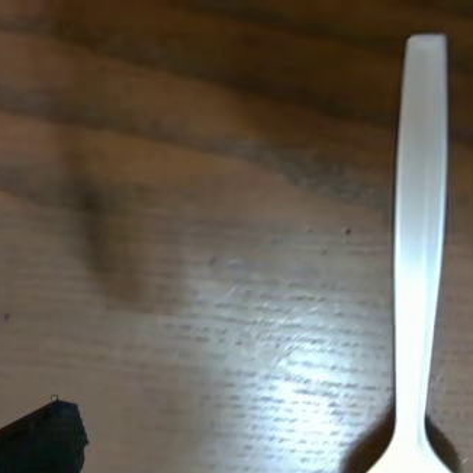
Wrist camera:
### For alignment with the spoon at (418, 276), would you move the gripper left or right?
right

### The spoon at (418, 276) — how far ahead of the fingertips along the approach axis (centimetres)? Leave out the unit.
3.4

